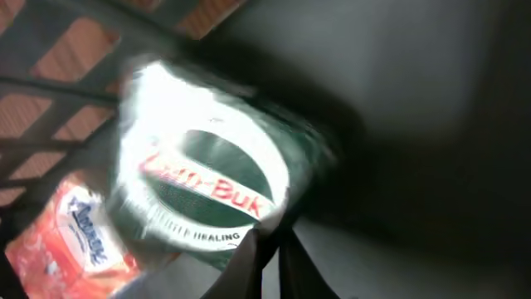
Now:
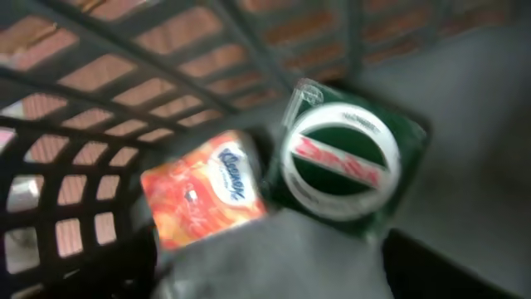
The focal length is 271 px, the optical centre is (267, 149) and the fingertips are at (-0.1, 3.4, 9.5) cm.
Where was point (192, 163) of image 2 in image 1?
[43, 226]
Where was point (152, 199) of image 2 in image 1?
[22, 279]
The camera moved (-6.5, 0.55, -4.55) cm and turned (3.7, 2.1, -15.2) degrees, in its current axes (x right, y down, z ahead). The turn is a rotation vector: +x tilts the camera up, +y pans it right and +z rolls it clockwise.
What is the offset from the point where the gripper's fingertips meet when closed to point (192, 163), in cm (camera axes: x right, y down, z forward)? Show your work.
In image 1: (43, 226)
Lens distortion: small
With the camera's turn undone = (43, 226) rotated by (-3.7, -2.1, 15.2) degrees = (7, 182)
Parallax in x = 7 - 192 = -185 px
Pixels from centre = 7 - 267 = -260 px
Depth = (focal length * move right - pixels from centre * move ahead) / parallax = (271 * (-6.5) - (-260) * (-4.55)) / (-185) = (-1761.5 - 1183) / (-185) = -2944.5 / (-185) = 15.9 cm
Right of the camera = (x - centre x) * depth / focal length = (192 - 267) * 15.9 / 271 = -4.4 cm
Down from the camera = (y - centre y) * depth / focal length = (163 - 149) * 15.9 / 271 = 0.8 cm
Offset = (right, down, depth) - fingertips = (-4.4, 0.8, 15.9) - (-0.1, 3.4, 9.5) = (-4.3, -2.6, 6.4) cm
Is that point where the fingertips would close? no
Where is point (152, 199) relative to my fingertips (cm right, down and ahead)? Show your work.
In image 1: (22, 279)
Lens distortion: small
With the camera's turn undone = (22, 279) rotated by (-3.7, -2.1, 15.2) degrees = (-34, 231)
Parallax in x = -34 - 152 = -186 px
Pixels from centre = -34 - 267 = -301 px
Depth = (focal length * move right - pixels from centre * move ahead) / parallax = (271 * (-6.5) - (-301) * (-4.55)) / (-186) = (-1761.5 - 1369.55) / (-186) = -3131.05 / (-186) = 16.8 cm
Right of the camera = (x - centre x) * depth / focal length = (152 - 267) * 16.8 / 271 = -7.1 cm
Down from the camera = (y - centre y) * depth / focal length = (199 - 149) * 16.8 / 271 = 3.1 cm
Offset = (right, down, depth) - fingertips = (-7.1, 3.1, 16.8) - (-0.1, 3.4, 9.5) = (-7.0, -0.3, 7.3) cm
Is that point where the fingertips would close? no
